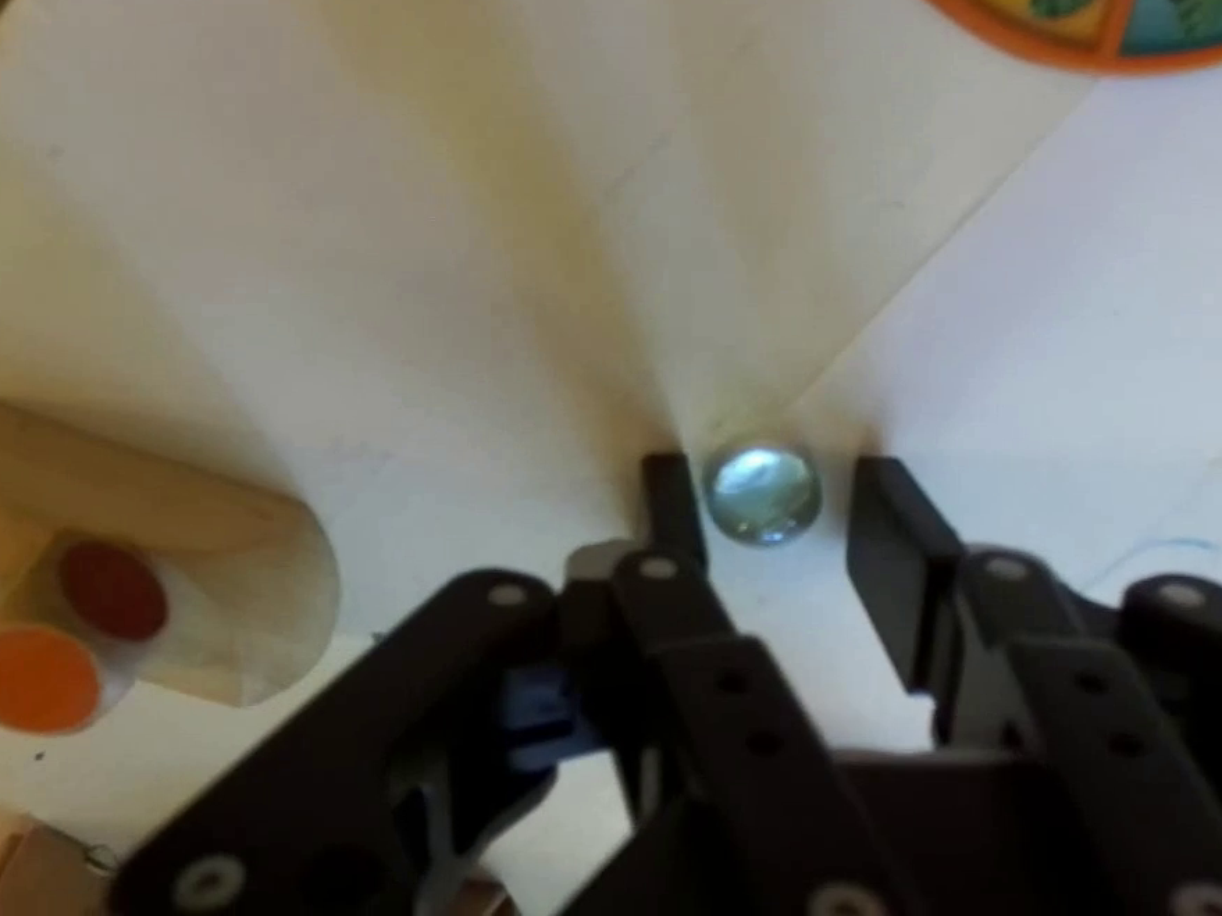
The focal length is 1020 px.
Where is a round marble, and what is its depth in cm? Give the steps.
Pixel: (765, 495)
Endpoints: (763, 446), (763, 545)
Apparent size = 545 - 446 = 99 px
Physical size: about 1.7 cm
Depth = focal length * physical size / apparent size = 1020 * 1.7 / 99 = 17.5 cm
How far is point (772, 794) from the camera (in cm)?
8.1
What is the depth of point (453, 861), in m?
0.11
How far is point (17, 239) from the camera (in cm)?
14.7
